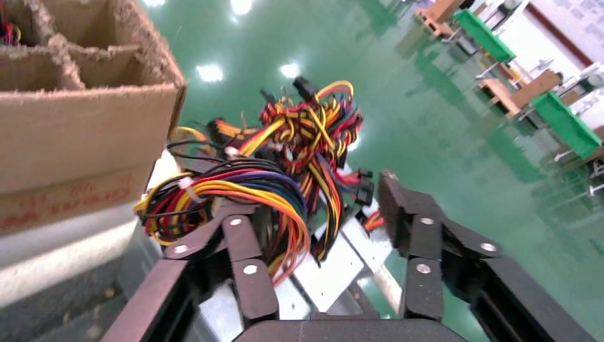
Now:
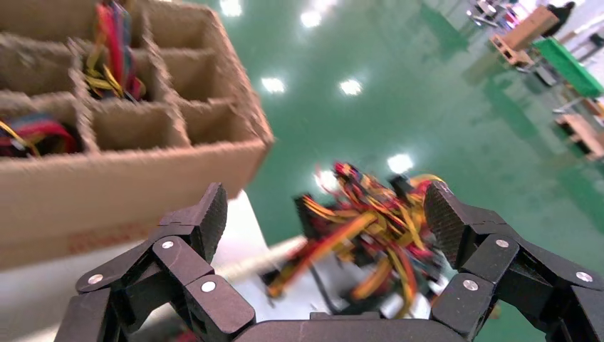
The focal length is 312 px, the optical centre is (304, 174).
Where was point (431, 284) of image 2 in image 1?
[365, 210]
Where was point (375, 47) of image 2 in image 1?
[308, 25]
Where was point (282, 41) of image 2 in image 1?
[210, 22]
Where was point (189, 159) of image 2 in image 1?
[81, 101]
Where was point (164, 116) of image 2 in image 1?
[50, 63]
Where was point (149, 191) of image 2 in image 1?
[42, 147]
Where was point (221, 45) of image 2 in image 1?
out of view
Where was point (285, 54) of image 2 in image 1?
[216, 35]
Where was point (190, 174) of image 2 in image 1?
[91, 124]
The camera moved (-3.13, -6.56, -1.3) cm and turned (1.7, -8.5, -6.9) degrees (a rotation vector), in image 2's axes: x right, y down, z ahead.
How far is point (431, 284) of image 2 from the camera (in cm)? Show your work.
Match in image 1: (365, 210)
Lens distortion: small
With the camera's turn undone = (365, 210) rotated by (-1.7, 8.5, 6.9) degrees = (409, 231)
Disparity in y = 231 - 284 = -53 px
Pixels from centre = 231 - 174 = 57 px
Depth = (focal length * move down - pixels from centre * move ahead) / disparity = (312 * (-6.56) - 57 * (-1.3)) / (-53) = (-2046.72 - (-74.1)) / (-53) = -1972.62 / (-53) = 37.2 cm
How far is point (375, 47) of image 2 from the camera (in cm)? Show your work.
Match in image 1: (308, 25)
Lens distortion: small
With the camera's turn undone = (308, 25) rotated by (-1.7, 8.5, 6.9) degrees = (372, 38)
Disparity in y = 38 - 47 = -9 px, too small to triangulate
Estimated depth ≈ 264.6 cm
